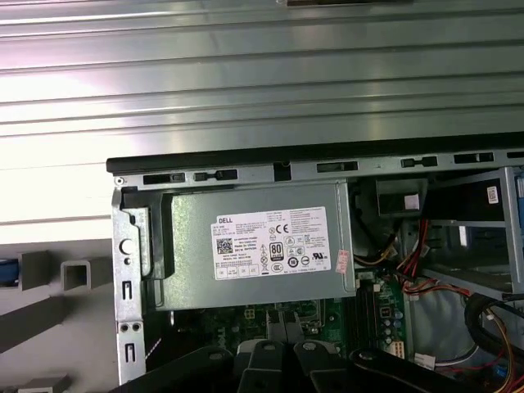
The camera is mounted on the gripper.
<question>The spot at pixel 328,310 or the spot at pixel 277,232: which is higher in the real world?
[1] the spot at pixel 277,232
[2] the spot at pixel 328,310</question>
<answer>1</answer>
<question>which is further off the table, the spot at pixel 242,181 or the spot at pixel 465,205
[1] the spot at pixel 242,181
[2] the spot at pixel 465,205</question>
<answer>1</answer>
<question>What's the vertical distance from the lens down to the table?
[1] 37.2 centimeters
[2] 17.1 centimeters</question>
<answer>1</answer>
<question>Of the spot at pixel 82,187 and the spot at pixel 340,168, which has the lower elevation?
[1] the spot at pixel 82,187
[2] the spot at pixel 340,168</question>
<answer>1</answer>
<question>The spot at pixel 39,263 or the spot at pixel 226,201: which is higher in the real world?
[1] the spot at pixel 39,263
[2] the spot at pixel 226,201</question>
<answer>2</answer>
